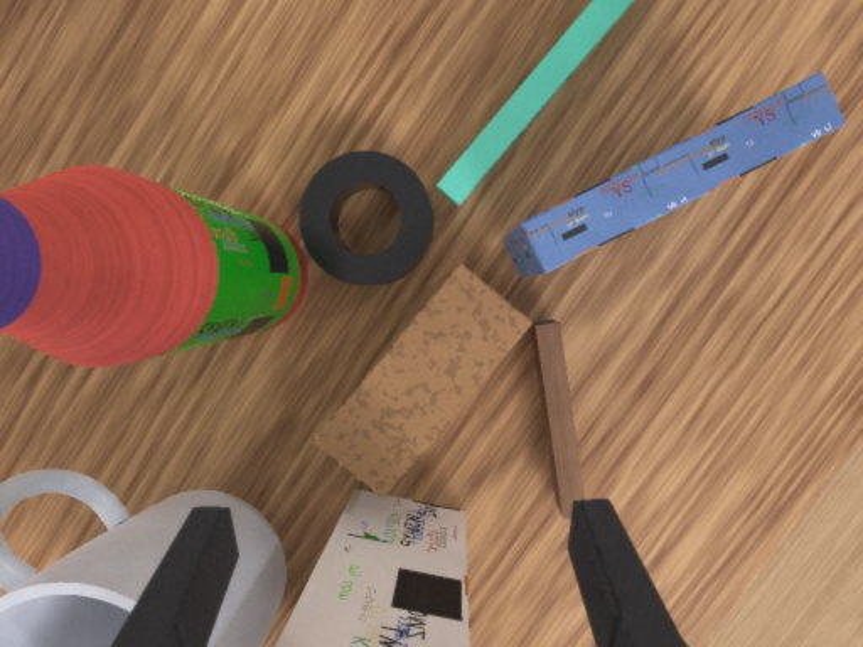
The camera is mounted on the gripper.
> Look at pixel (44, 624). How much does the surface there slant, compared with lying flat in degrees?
87 deg
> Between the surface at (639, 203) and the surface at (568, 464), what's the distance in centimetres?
12.2 cm
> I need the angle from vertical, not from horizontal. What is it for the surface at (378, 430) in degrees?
90 deg
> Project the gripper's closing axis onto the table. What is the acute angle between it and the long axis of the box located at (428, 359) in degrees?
50 deg
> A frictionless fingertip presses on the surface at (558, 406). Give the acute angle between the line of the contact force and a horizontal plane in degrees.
90 deg
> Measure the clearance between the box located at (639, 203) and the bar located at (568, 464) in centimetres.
2.2 cm
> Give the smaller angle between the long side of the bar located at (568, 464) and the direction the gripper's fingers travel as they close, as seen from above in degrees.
82 deg
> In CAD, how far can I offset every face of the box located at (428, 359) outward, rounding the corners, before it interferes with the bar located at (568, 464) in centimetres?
0.4 cm
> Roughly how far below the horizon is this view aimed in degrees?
85 deg
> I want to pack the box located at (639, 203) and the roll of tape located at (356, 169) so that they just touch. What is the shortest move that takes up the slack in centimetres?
3.3 cm
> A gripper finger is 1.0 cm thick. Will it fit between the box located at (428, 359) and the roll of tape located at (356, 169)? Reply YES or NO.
YES
